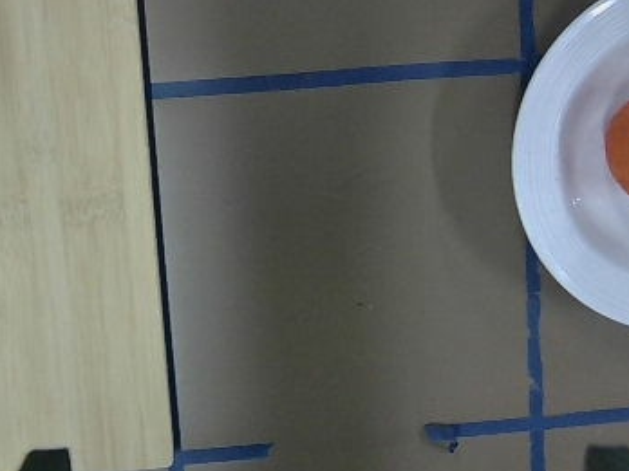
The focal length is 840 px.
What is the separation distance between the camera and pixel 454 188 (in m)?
0.541

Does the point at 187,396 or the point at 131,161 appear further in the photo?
the point at 187,396

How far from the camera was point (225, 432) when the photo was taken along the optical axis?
1.823 ft

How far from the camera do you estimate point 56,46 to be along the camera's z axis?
48.1cm

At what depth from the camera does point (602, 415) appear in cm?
58.9

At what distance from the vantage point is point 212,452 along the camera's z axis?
55.7 cm

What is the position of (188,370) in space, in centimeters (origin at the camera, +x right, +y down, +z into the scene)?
(-8.1, 8.7, 54.3)

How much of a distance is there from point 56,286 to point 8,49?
0.147 m

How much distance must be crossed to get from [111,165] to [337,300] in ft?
0.550

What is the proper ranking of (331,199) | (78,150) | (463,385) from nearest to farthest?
1. (78,150)
2. (331,199)
3. (463,385)

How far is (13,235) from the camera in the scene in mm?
501

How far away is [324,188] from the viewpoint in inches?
20.86

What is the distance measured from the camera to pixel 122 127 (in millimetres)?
497

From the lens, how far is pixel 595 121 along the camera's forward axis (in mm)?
530

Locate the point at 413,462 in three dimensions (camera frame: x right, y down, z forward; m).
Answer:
(0.065, 0.151, 0.578)

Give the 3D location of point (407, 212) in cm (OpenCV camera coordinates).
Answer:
(5.9, -1.5, 54.0)

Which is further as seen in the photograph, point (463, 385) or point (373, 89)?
point (463, 385)

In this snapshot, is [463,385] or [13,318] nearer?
[13,318]

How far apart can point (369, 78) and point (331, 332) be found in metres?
0.165

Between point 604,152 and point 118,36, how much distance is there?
1.014ft

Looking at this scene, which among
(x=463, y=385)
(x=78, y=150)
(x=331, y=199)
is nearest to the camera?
(x=78, y=150)

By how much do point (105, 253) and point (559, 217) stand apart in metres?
0.280

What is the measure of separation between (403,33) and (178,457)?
308mm
